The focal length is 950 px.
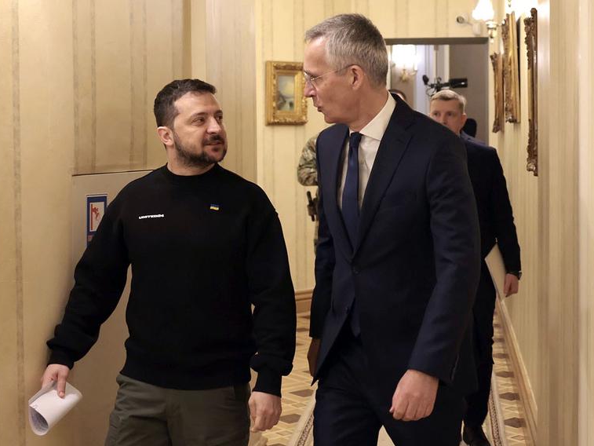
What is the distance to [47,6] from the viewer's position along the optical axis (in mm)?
3014

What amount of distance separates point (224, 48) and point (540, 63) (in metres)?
1.51

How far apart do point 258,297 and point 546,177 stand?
1284mm

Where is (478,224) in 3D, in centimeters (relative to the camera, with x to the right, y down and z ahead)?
(50, 1, 263)

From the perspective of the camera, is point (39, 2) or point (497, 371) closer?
point (39, 2)

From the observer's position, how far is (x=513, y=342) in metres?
7.26

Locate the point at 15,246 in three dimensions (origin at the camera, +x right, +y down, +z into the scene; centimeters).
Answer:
(-84, 7, 283)

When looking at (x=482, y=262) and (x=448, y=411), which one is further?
(x=482, y=262)

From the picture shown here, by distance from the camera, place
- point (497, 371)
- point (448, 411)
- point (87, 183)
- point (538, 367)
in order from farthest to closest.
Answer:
point (497, 371) → point (538, 367) → point (87, 183) → point (448, 411)

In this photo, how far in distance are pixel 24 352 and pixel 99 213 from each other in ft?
2.35

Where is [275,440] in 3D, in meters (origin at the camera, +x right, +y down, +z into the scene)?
(-0.12, 1.20, 5.26)

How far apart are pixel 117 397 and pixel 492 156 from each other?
2505 mm

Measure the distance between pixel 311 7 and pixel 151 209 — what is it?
22.9 feet

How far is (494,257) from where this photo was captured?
15.8 ft

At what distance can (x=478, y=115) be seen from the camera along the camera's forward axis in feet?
53.6

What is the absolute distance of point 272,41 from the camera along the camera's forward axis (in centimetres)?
939

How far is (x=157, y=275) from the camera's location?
2.98 meters

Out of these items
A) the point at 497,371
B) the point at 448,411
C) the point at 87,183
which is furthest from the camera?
the point at 497,371

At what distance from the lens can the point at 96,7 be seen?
11.1 feet

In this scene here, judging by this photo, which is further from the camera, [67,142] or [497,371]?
[497,371]

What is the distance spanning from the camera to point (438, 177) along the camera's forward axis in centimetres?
260

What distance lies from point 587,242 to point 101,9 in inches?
73.8

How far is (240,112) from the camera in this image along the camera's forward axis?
482cm
